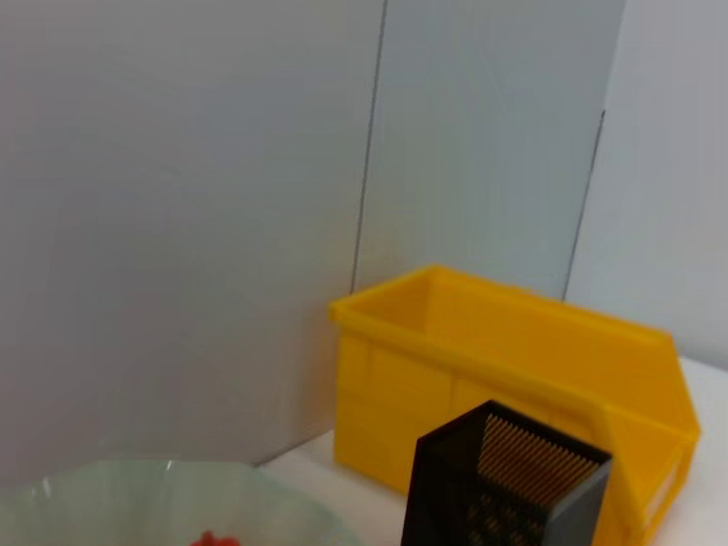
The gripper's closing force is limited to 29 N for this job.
Can you see whether the point at (x=242, y=240) or the point at (x=510, y=500) is farther from the camera?
=> point at (x=242, y=240)
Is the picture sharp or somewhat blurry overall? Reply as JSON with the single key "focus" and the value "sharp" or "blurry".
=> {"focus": "blurry"}
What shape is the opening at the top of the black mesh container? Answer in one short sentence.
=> The opening is four-sided, roughly square.
For the log: distance between the point at (x=242, y=240) and the point at (x=510, y=500) (cm)? No need to be exact. Number only.
=> 21
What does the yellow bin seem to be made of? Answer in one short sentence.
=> It seems to be made of plastic.
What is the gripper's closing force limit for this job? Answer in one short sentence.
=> The closing force limit is 29 N.
Between the pen holder seen at (x=502, y=502) and the point at (x=306, y=127), what's closest to the camera?
=> pen holder seen at (x=502, y=502)
